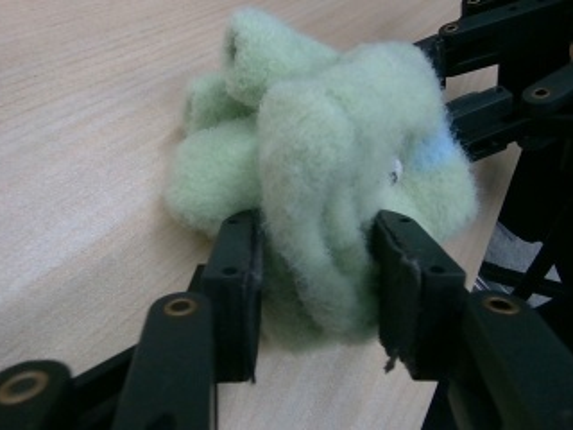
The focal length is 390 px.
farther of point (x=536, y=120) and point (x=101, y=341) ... Point (x=536, y=120).
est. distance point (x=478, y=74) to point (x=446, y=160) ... 187 mm.
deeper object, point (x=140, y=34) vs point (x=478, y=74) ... Point (x=478, y=74).
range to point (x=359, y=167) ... 85 mm.
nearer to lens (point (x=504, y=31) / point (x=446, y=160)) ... Point (x=446, y=160).
